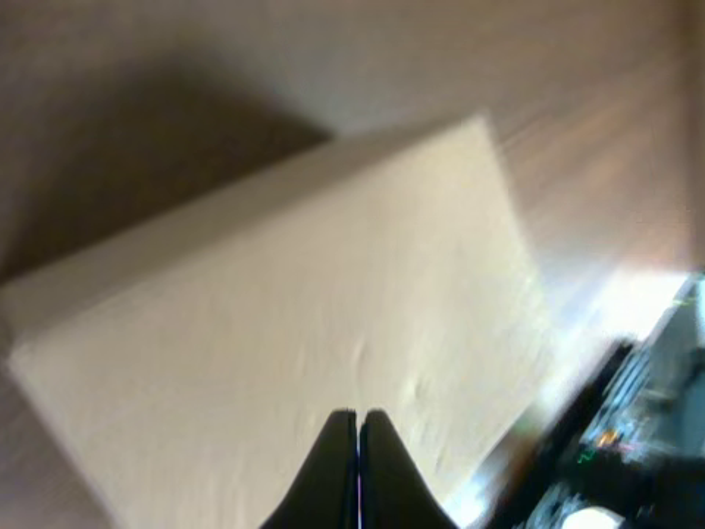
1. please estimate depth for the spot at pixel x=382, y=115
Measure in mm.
316 mm
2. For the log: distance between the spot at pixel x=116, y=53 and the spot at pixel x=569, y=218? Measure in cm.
45.8 cm
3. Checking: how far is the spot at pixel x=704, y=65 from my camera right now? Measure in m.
0.731 m
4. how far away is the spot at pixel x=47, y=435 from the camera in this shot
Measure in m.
0.204 m
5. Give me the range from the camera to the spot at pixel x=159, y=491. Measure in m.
0.129 m
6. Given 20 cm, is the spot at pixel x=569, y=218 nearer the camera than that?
no
